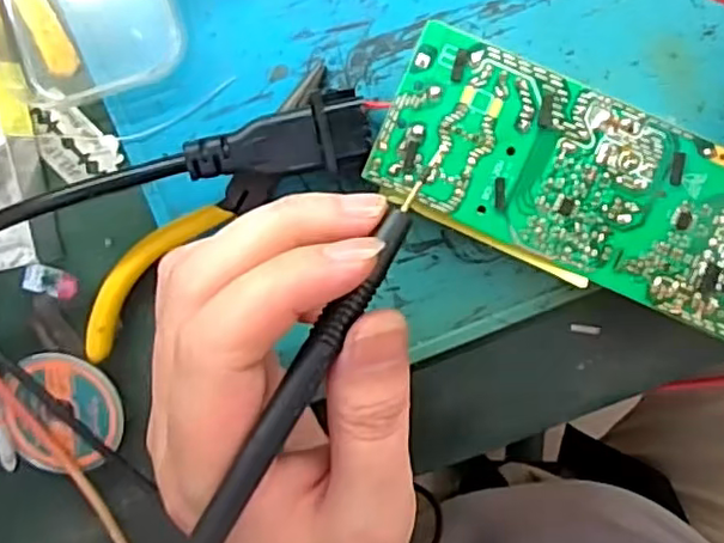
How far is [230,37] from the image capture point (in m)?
0.26

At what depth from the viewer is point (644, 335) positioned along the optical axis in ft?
0.83

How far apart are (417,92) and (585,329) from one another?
0.10 metres

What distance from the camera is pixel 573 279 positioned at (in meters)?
0.23

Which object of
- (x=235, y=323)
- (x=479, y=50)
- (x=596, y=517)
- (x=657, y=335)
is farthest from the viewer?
(x=596, y=517)

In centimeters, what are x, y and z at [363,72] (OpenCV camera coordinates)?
(0.1, -7.2, 25.6)

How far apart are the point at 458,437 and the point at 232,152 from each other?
12.7cm

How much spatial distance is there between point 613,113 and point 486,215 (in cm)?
5.2

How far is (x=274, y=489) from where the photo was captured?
19.7 cm

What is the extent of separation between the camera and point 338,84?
25.8cm

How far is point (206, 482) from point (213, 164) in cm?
10.3

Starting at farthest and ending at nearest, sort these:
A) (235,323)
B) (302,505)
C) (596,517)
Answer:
(596,517) → (302,505) → (235,323)

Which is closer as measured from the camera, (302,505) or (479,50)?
(302,505)

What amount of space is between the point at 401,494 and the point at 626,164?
4.72 inches

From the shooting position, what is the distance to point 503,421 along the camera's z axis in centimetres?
26.5

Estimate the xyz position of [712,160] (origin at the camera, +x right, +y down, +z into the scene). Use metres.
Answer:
(0.111, -0.035, 0.215)

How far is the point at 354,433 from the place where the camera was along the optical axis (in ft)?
0.63

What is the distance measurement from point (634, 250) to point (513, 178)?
0.149ft

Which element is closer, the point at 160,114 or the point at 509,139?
the point at 509,139

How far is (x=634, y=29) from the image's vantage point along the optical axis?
0.774ft

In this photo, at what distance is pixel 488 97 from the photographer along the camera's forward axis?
8.92 inches

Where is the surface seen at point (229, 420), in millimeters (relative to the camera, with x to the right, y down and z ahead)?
(-29, 34, 179)
